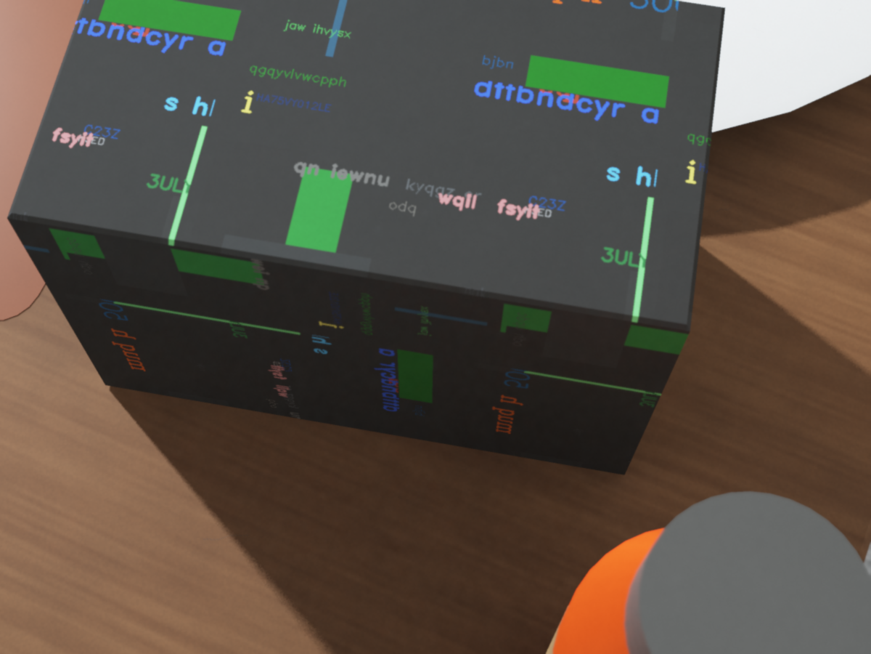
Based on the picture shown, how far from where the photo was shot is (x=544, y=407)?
0.905ft

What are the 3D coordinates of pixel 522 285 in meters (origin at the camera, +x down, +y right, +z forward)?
(-0.007, 0.015, 0.233)

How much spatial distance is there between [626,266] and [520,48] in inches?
1.95

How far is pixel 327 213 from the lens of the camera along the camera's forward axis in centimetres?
23.9

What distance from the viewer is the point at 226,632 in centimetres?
29.1

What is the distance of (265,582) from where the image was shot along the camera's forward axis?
0.29 meters

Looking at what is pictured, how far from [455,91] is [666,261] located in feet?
0.17

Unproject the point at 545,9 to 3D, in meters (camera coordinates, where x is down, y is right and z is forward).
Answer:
(-0.061, 0.021, 0.258)

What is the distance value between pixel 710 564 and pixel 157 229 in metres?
0.12

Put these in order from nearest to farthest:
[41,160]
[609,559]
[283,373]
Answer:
[609,559] → [41,160] → [283,373]

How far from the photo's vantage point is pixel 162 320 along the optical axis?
0.27 meters

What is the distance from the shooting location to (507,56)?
0.25m

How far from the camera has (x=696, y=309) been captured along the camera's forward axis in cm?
32.4

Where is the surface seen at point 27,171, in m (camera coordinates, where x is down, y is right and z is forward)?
(-0.028, -0.074, 0.242)

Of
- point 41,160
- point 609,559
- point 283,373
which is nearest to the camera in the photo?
point 609,559

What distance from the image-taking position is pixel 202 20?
0.26 meters

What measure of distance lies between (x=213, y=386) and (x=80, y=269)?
55 millimetres

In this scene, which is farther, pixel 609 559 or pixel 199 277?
pixel 199 277

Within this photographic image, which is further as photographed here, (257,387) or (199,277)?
(257,387)

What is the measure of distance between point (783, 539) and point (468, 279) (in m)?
0.08

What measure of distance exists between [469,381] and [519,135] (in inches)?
2.10

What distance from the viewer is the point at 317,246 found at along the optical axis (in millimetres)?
236
